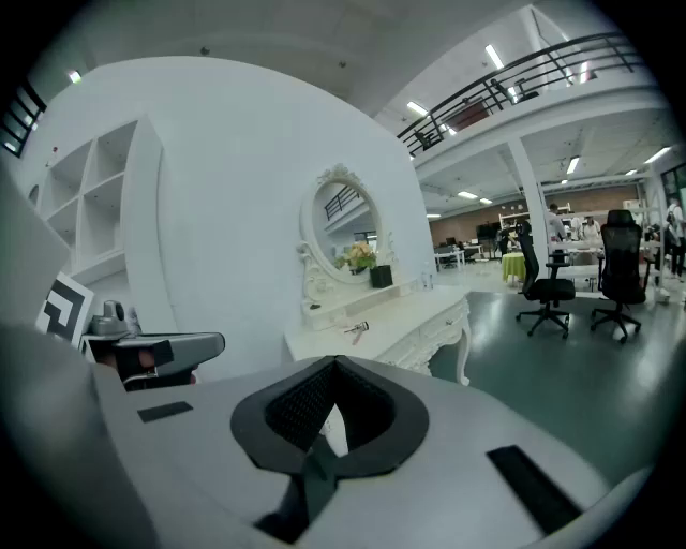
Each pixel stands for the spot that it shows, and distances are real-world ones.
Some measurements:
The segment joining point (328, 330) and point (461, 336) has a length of 75.7 cm.
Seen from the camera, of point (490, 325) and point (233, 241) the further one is point (490, 325).
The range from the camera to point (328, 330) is 69.3 cm.
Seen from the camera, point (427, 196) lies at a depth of 393.6 cm.
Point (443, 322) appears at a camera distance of 68.6 cm.
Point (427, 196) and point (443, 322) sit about 446.4 cm from each other.
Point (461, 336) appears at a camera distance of 77.7 cm.
